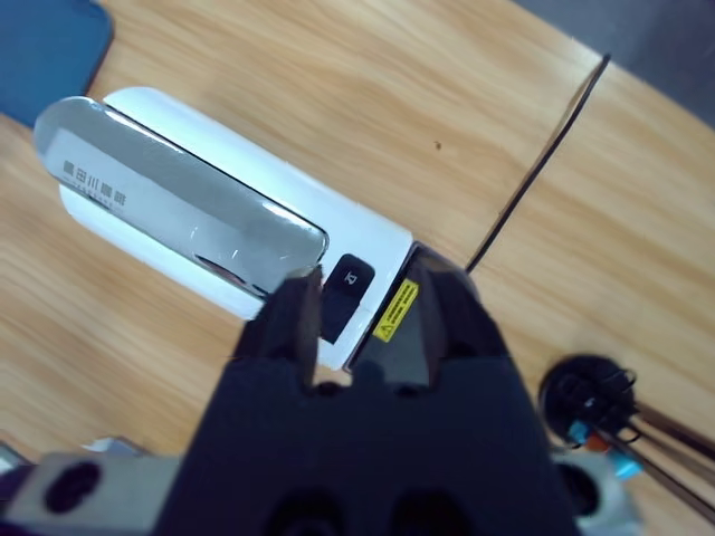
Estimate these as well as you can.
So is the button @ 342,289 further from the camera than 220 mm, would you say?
nope
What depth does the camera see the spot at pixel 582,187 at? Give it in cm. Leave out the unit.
38.4
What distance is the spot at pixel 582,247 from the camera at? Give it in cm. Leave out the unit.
38.7
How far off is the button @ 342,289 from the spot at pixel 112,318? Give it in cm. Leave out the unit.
38.3
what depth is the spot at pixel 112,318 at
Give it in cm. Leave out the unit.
40.6
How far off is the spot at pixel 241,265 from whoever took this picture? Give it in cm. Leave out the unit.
17.7
